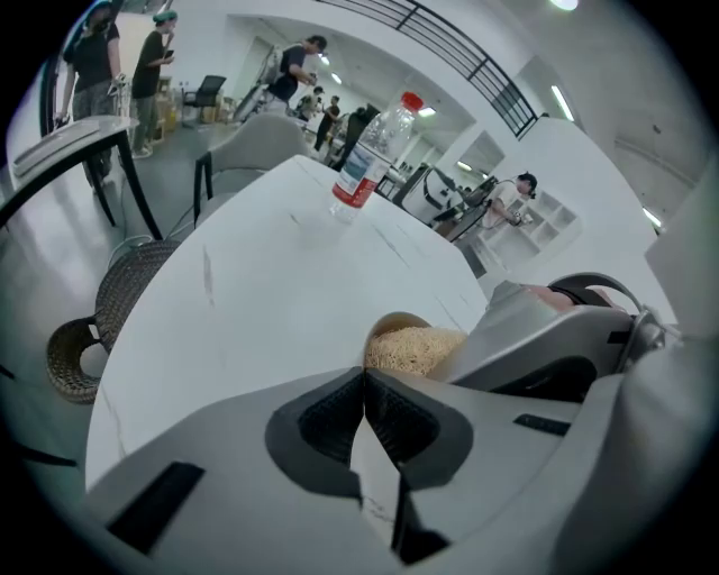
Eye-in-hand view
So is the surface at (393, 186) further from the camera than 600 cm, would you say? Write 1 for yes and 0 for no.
0

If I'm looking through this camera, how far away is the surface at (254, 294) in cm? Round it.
14

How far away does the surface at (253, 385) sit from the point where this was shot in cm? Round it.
10

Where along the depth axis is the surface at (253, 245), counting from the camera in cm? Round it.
17

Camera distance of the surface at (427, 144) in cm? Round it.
388

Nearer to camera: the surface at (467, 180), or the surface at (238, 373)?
surface at (238, 373)

